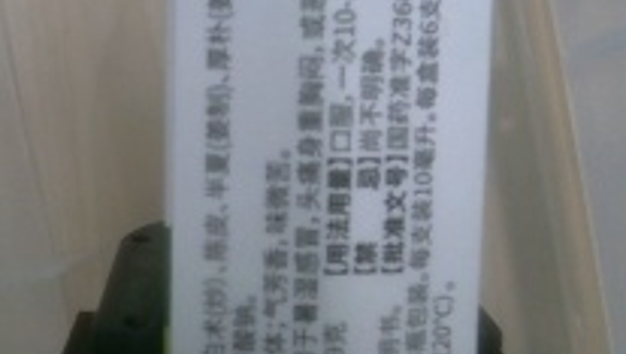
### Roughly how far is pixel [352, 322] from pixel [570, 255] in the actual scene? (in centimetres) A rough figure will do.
21 centimetres

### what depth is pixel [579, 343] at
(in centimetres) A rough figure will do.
26 centimetres

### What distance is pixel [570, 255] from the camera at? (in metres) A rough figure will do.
0.26 metres

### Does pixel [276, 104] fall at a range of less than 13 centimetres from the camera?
Yes

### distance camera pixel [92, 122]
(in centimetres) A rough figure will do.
22 centimetres

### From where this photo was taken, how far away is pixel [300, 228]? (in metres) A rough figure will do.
0.06 metres

